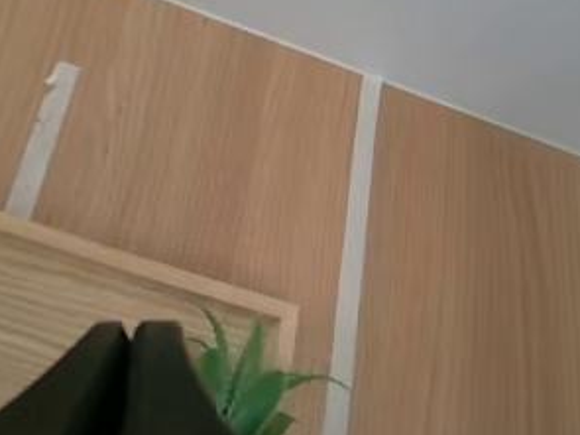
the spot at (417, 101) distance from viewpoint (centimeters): 44.7
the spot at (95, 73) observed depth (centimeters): 36.9
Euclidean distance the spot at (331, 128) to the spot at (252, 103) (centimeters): 4.6
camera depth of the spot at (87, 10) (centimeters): 38.0
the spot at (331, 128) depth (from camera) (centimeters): 41.6
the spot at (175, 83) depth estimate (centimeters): 38.7
